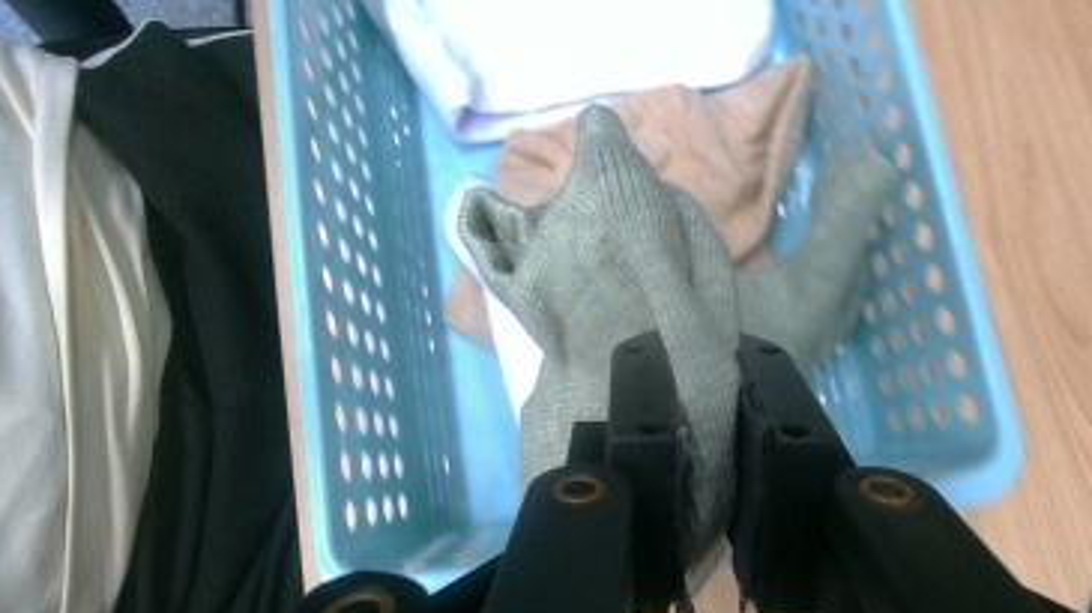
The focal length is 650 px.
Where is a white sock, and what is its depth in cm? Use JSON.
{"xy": [566, 46], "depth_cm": 28.4}
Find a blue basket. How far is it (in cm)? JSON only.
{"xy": [342, 372], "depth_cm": 20.7}
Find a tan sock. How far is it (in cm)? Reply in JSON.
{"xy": [731, 121], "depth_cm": 28.6}
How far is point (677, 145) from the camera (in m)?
0.274
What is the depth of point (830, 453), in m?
0.077
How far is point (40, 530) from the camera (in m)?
0.236
